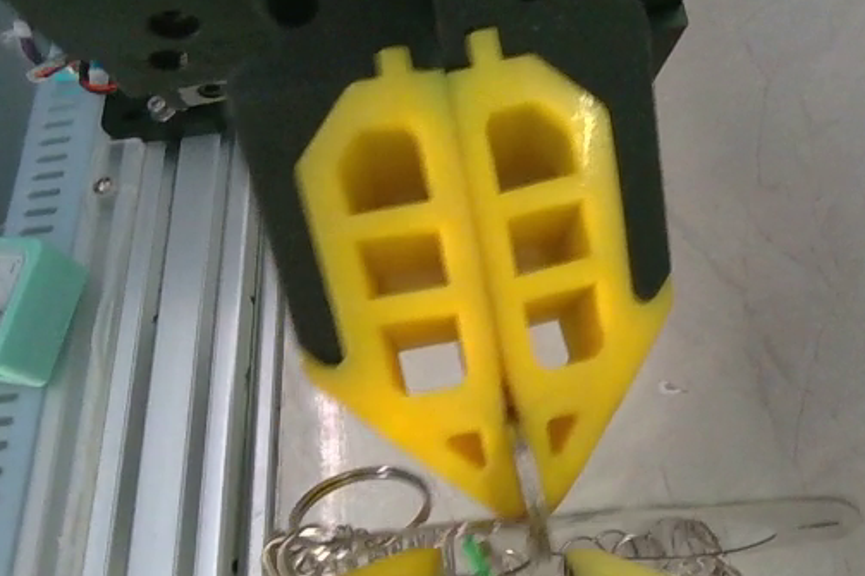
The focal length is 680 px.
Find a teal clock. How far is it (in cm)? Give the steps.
Position in the image: (18, 286)
Edges: (18, 238), (18, 384)
Size in the image = 384 - 238 = 146 px
Physical size: about 6.4 cm
Depth = focal length * physical size / size in the image = 680 * 6.4 / 146 = 29.8 cm
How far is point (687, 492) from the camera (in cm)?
25.8
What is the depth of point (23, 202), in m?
0.34
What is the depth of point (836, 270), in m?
0.28
